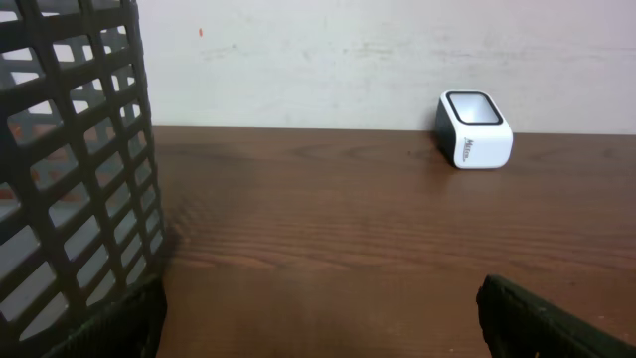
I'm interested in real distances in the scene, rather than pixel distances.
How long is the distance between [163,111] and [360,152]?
0.382 metres

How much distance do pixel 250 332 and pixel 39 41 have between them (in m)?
0.234

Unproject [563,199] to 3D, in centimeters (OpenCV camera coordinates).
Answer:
(33.1, 2.6, 43.4)

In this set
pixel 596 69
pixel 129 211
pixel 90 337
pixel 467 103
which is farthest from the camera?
pixel 596 69

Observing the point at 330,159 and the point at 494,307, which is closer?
the point at 494,307

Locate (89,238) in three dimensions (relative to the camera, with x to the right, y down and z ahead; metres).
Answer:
(-0.132, 0.033, 0.183)

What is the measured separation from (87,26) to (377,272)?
293 mm

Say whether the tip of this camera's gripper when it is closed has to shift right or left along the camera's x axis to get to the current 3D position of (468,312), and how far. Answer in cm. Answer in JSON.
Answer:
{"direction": "right", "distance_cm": 13.2}

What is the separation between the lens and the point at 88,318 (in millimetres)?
70

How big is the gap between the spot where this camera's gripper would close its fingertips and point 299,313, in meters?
0.203

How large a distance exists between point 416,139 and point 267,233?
0.351m

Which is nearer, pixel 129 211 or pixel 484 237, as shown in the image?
pixel 129 211

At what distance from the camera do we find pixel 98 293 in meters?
0.199

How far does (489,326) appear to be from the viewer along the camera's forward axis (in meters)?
0.086

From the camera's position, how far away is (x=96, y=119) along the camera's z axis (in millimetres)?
182

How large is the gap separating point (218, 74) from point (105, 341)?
565 mm

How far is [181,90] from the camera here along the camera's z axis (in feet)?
1.940

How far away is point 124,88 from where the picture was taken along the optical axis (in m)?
0.208

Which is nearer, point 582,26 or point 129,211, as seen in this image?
point 129,211

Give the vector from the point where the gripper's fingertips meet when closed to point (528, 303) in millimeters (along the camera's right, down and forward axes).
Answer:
(49, -5, -22)

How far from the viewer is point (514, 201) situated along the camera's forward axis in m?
0.428

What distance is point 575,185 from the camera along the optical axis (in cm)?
46.4

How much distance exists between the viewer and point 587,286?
0.309m

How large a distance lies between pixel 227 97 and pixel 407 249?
1.408 feet

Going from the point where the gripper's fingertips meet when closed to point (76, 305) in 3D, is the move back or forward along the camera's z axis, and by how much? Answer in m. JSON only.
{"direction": "forward", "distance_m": 0.082}

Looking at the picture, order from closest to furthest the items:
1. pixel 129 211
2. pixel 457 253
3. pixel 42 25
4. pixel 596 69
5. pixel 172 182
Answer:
1. pixel 42 25
2. pixel 129 211
3. pixel 457 253
4. pixel 172 182
5. pixel 596 69

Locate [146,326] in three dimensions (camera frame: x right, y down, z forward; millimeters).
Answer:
(-48, 41, 89)
